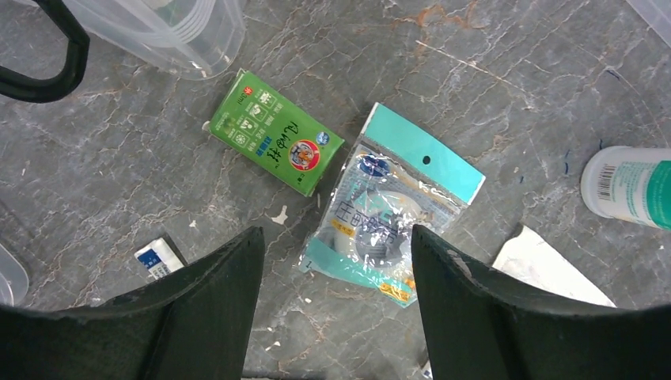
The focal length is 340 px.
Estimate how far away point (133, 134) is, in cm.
17.0
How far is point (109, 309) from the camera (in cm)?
6.4
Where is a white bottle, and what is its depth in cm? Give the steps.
Position in the image: (625, 182)
Edges: (625, 219), (628, 147)
Size in the image = sqrt((628 - 625)^2 + (219 - 147)^2) = 72 px
Actual size: about 4.2 cm
Depth = focal length * actual size / size in the image = 340 * 4.2 / 72 = 19.8 cm
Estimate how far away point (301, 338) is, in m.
0.200
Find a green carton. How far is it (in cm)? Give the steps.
Position in the image: (259, 123)
Edges: (225, 99), (326, 166)
Size in the image = sqrt((326 - 225)^2 + (166 - 99)^2) = 121 px
Actual size: about 5.7 cm
Depth = focal length * actual size / size in the image = 340 * 5.7 / 121 = 16.0 cm
